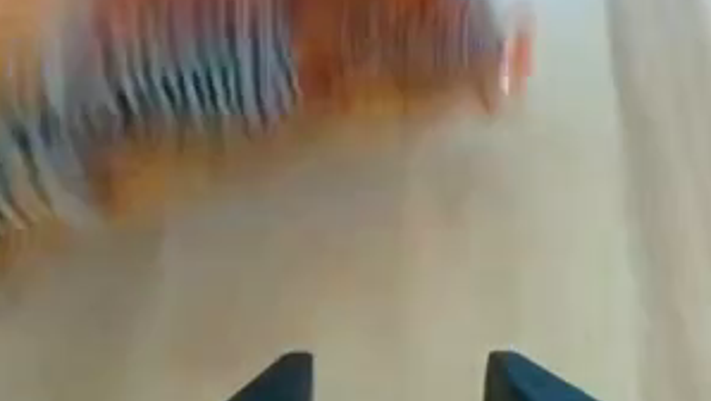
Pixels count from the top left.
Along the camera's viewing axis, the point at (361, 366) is 0.141 metres out.
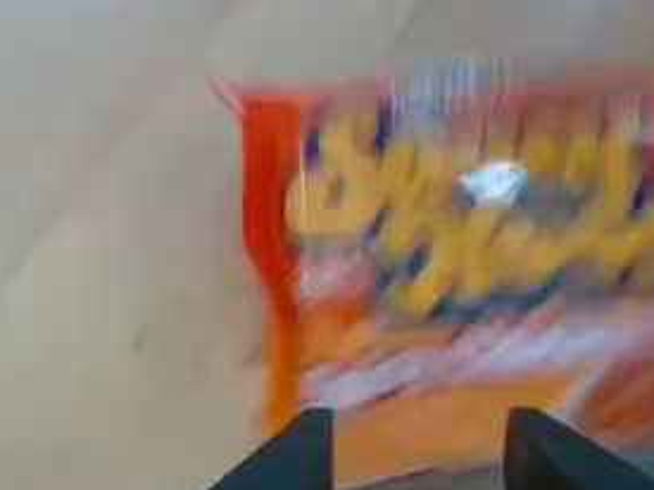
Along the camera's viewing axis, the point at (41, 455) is 0.148 metres out.
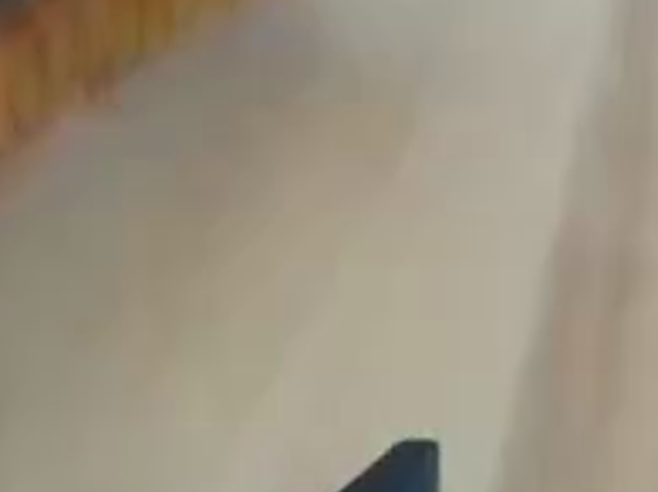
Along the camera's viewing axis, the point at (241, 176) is 0.156 metres out.
